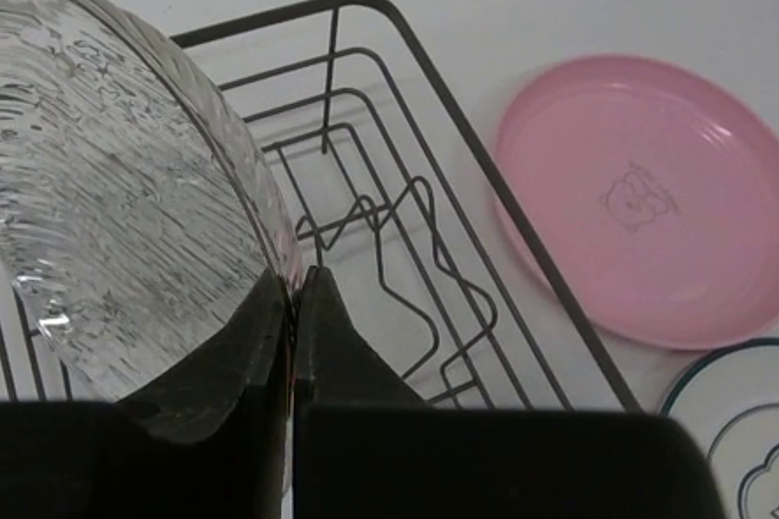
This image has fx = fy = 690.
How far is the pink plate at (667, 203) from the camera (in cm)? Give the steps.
Physical span ≈ 19.8 cm
Edges: (584, 59), (748, 336)
Span in pixels = √((748 - 584)² + (336 - 59)²) = 322 px
Distance = focal length × physical span / span in pixels = 690 × 19.8 / 322 = 42.4 cm
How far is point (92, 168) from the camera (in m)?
0.189
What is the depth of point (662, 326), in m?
0.392
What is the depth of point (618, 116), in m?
0.461
